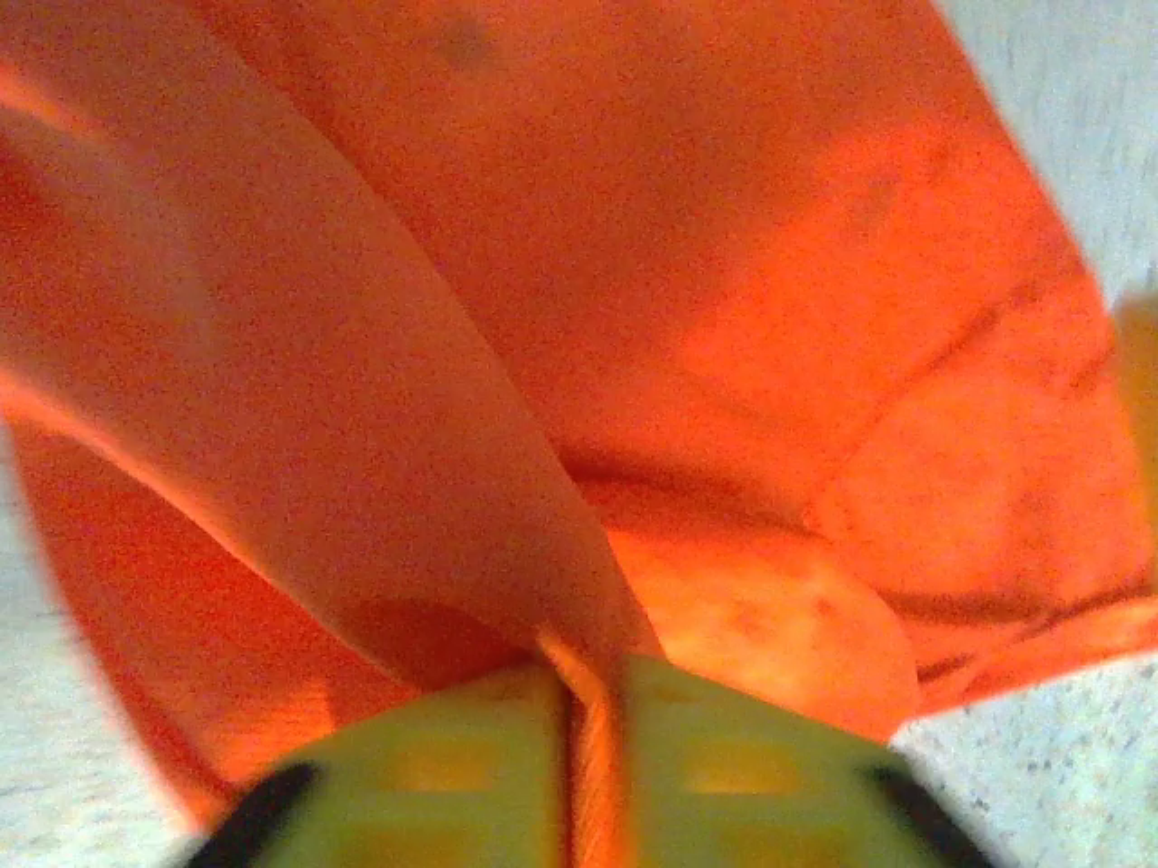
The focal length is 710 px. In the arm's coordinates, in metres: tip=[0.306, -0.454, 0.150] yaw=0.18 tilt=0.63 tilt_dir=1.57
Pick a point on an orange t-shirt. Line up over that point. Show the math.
Orange t-shirt: at (722, 272)
Going straight down, the gripper lands at: (538, 601)
Offset right in the picture ≈ 0.062 m
Offset up in the picture ≈ 0.110 m
Picture right, in the arm's axes = (cos(yaw), sin(yaw)) = (cos(0.18), sin(0.18)) = (0.984, 0.179)
Picture up, in the arm's axes = (-sin(yaw), cos(yaw)) = (-0.179, 0.984)
Move = offset right × picture right + offset up × picture up = 0.062 × (0.984, 0.179) + 0.110 × (-0.179, 0.984) = (0.041, 0.119) m
New position = tip + move = (0.306, -0.454) + (0.041, 0.119) = (0.347, -0.335) m
Distance to move = √(0.041² + 0.119²) = 0.126 m
Lined up already (within 0.02 m)? 0.126 ≥ 0.02, so no
